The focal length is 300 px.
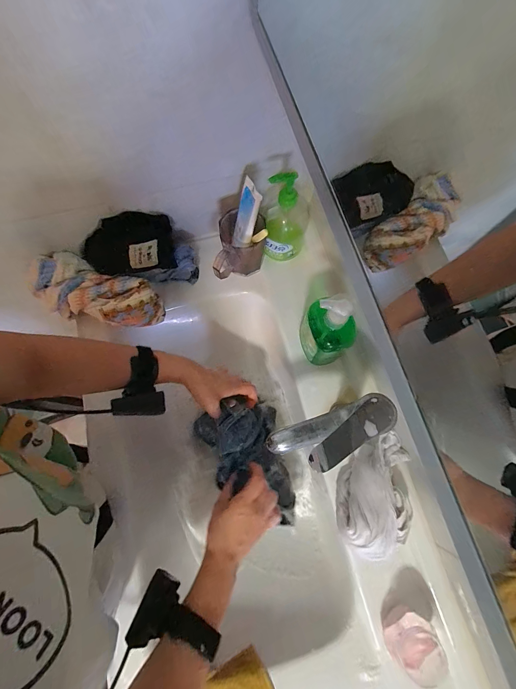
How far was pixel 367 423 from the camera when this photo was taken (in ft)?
1.071

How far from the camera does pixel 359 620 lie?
1.385 ft

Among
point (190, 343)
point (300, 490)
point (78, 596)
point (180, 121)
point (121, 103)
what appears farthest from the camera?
point (190, 343)

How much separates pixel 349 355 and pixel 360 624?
386 mm

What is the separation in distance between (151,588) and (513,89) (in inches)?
34.22

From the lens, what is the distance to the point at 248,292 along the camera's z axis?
0.569m

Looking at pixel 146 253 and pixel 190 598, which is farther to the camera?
pixel 146 253

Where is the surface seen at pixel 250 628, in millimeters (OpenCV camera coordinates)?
(-12, 426, 445)

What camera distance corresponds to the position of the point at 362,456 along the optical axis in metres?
0.455

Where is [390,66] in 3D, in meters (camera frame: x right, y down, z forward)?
(0.166, -0.347, 0.371)

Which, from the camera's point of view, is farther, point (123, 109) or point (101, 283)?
point (101, 283)

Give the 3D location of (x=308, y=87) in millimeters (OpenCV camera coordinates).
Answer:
(64, -324, 374)

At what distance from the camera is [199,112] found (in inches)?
14.65

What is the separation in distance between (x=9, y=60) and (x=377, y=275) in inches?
22.28

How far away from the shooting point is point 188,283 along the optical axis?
0.560 metres

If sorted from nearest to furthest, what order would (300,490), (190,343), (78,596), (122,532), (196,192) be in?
(78,596) → (122,532) → (196,192) → (300,490) → (190,343)

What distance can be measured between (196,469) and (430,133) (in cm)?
71.9

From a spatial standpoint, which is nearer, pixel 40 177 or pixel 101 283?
pixel 40 177

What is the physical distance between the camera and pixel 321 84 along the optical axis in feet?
1.226

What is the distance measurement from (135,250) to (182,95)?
21.9cm

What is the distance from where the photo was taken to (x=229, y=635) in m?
0.439

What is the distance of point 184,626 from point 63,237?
571 millimetres

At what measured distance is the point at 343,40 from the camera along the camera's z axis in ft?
1.112
